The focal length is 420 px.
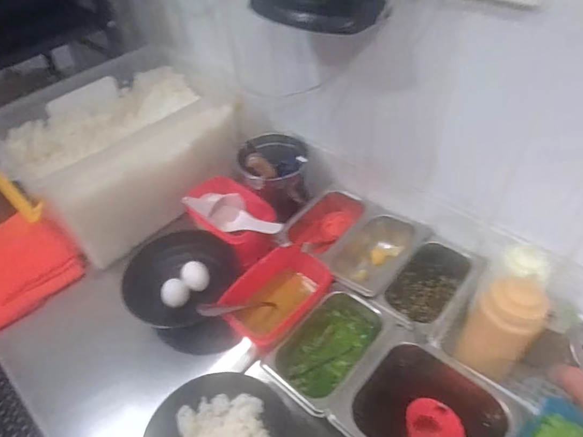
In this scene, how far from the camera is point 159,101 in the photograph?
0.853m

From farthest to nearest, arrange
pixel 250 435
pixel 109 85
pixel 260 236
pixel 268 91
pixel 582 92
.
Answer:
1. pixel 109 85
2. pixel 268 91
3. pixel 260 236
4. pixel 250 435
5. pixel 582 92

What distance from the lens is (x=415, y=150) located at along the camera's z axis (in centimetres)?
63.9

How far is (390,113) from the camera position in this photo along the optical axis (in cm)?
63.3

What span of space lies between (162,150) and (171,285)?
0.804 feet

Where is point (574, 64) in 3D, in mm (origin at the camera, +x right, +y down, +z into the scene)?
(287, -157, 447)

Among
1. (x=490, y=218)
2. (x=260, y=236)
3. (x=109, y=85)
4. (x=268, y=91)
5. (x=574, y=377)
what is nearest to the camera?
(x=574, y=377)

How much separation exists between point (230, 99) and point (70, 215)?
367 millimetres

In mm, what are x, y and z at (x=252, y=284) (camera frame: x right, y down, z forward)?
(-59, 99, 630)

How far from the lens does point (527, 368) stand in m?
0.581

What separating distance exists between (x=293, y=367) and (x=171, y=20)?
0.714 m

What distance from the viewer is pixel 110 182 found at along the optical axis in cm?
68.4

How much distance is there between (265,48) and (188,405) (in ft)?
1.878

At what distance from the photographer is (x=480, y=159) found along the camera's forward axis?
1.874ft

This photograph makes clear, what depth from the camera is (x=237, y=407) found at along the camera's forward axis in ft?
1.710

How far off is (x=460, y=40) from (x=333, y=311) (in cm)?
39.3

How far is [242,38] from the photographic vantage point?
738mm

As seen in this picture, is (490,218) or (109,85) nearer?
(490,218)

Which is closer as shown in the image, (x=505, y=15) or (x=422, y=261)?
(x=505, y=15)

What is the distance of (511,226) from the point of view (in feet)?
1.910

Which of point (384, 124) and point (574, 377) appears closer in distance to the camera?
point (574, 377)

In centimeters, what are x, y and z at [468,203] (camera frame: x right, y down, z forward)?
(25.0, -2.1, 61.4)

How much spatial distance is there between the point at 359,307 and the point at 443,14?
0.401m
